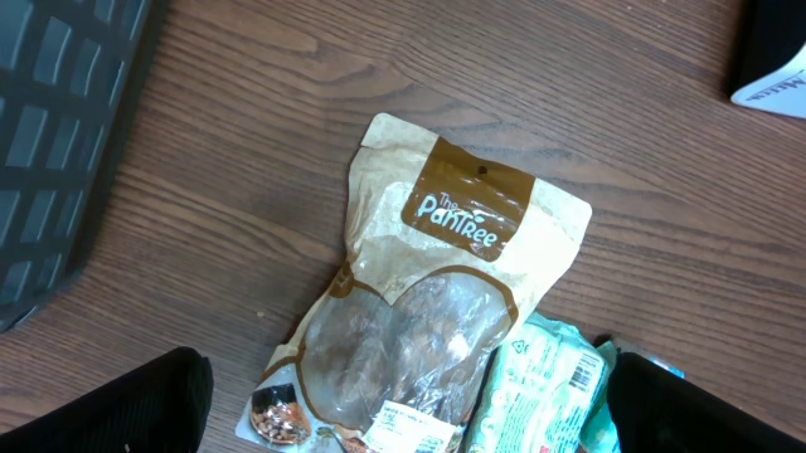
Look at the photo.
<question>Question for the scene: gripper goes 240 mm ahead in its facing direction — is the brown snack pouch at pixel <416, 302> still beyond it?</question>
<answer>No</answer>
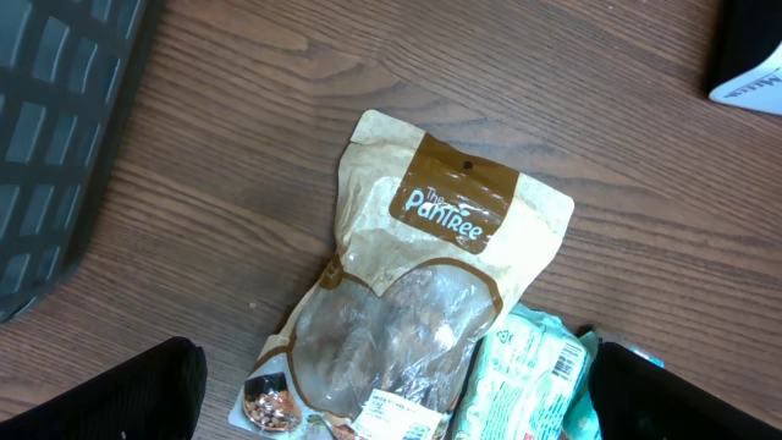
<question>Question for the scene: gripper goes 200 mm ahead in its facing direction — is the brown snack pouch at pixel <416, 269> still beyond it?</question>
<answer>No</answer>
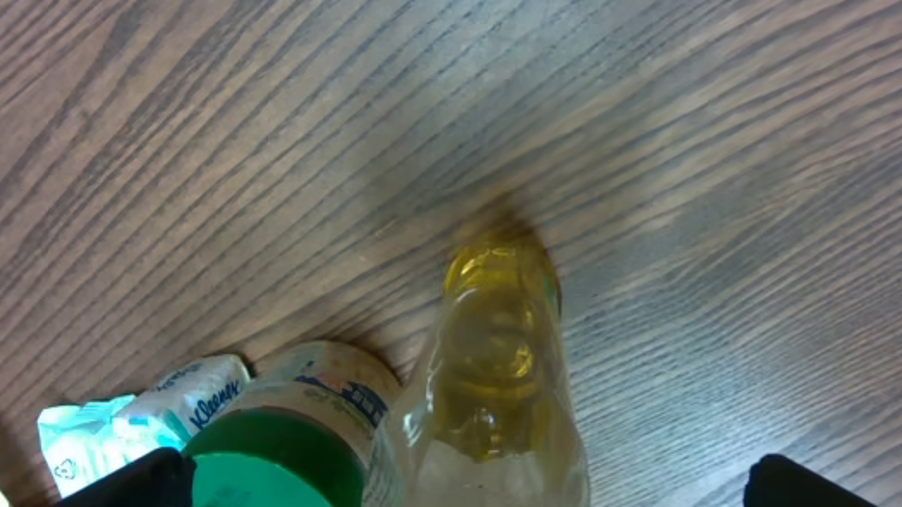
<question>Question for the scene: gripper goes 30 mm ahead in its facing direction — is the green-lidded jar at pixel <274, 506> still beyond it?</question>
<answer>Yes</answer>
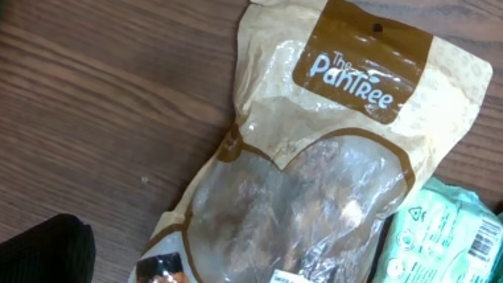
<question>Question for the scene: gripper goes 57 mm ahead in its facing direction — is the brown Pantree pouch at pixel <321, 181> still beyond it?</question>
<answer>Yes</answer>
